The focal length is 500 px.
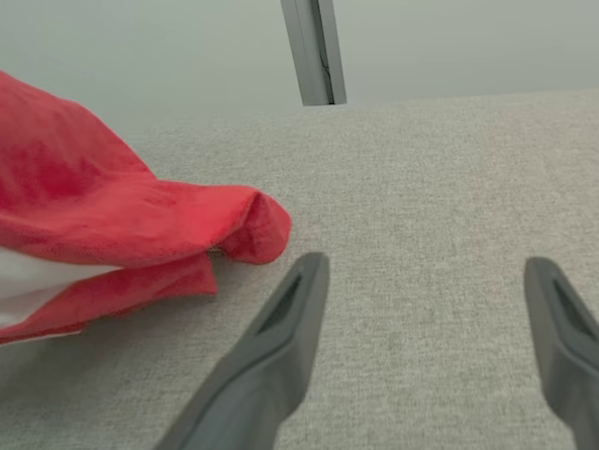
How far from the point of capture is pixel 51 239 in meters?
0.17

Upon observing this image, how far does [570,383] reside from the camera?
7.2cm

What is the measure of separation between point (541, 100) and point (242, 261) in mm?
263

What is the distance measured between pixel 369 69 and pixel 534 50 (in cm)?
22.2

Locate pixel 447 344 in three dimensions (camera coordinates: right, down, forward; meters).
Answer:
(0.055, 0.045, 0.181)

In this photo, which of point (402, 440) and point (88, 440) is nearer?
point (402, 440)

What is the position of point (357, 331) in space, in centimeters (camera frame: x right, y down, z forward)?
(2.2, 4.2, 19.6)

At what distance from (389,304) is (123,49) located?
0.65 meters

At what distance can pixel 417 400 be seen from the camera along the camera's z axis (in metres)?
0.17

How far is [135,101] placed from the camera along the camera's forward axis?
30.46 inches

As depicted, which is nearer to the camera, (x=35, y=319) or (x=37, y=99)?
(x=35, y=319)

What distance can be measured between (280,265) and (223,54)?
0.54 metres

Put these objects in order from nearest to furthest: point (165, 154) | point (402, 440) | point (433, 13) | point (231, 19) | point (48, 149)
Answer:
point (402, 440), point (48, 149), point (165, 154), point (433, 13), point (231, 19)

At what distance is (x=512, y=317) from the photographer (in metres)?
0.18

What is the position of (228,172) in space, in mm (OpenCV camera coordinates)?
(-41, -32, 324)

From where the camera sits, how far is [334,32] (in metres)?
0.66

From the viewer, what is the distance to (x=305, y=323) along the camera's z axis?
9.0 cm

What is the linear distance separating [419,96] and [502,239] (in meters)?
0.49

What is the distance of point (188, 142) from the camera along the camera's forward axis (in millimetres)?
378

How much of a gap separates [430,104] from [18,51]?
62.2 cm

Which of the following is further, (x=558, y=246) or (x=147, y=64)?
(x=147, y=64)

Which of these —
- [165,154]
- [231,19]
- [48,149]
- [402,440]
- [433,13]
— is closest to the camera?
[402,440]

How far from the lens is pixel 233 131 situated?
0.38 metres
